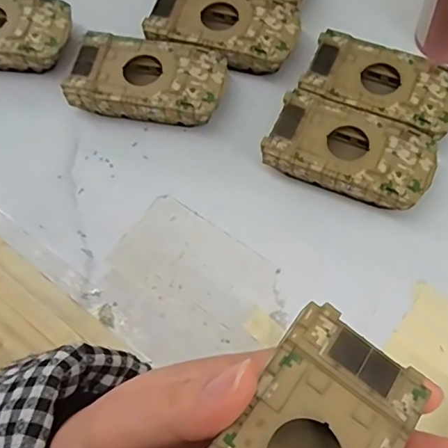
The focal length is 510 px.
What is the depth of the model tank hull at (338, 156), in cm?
30.9
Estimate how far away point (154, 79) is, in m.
0.32
